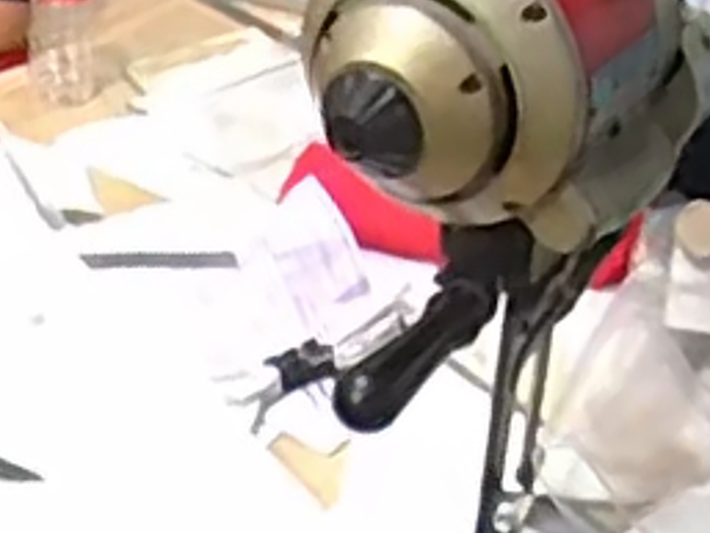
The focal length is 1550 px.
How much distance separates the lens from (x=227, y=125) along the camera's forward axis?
154.4 cm

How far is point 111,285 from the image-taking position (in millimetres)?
1286

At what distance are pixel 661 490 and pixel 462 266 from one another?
31.6cm

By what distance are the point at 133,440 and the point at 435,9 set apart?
51.3 centimetres

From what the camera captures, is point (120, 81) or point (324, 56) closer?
point (324, 56)

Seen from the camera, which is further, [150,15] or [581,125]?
[150,15]

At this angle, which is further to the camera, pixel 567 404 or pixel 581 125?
pixel 567 404

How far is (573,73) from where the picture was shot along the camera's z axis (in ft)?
2.311

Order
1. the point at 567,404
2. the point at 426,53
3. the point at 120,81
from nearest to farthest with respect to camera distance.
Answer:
the point at 426,53 < the point at 567,404 < the point at 120,81

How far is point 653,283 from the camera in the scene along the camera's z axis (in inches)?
49.45

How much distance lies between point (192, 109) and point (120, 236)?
0.843 ft

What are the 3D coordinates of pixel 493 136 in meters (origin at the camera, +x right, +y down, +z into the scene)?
(0.064, -0.060, 0.712)

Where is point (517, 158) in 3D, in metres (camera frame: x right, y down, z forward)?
(0.077, -0.051, 0.732)

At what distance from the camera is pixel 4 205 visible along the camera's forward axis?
138.3 cm

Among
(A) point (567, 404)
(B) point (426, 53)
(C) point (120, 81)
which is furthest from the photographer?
(C) point (120, 81)

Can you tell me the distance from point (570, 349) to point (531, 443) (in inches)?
5.69

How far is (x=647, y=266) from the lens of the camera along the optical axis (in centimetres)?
127.7

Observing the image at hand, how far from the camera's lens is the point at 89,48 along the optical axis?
160.3 centimetres

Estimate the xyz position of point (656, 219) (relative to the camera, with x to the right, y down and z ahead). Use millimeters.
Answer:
(261, -40, 1330)

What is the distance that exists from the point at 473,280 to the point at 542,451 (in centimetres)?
25.9

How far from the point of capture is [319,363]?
1.196 metres

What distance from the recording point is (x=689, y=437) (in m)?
1.159

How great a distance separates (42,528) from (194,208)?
427 millimetres
